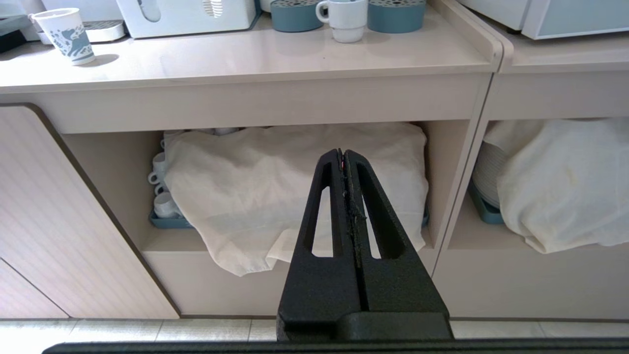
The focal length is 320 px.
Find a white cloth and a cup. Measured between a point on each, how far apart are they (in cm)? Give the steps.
White cloth: at (239, 175), depth ~ 85.0 cm
Cup: at (346, 17), depth ~ 59.4 cm
Difference in the image plane ~ 39.1 cm
Depth difference = 85.0 - 59.4 = 25.6 cm
Distance = sqrt(difference in the image plane**2 + depth difference**2) = sqrt(39.1**2 + 25.6**2) = 46.7 cm
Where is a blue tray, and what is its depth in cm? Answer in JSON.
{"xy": [490, 214], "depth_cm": 87.2}
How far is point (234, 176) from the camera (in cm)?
85.4
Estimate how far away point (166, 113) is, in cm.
59.3
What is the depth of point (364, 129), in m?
0.873
